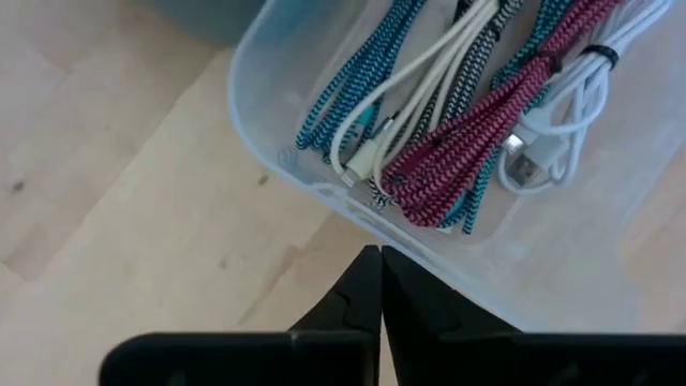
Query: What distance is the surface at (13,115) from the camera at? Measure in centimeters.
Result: 16 centimeters.
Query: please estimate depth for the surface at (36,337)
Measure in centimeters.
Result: That's 17 centimeters.
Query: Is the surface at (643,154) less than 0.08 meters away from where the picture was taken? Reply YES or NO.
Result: NO
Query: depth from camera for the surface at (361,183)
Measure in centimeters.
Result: Roughly 17 centimeters from the viewpoint.
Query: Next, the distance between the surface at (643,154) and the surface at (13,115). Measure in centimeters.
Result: Best guess: 32 centimeters.
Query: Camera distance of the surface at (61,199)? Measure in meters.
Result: The depth is 0.17 meters.
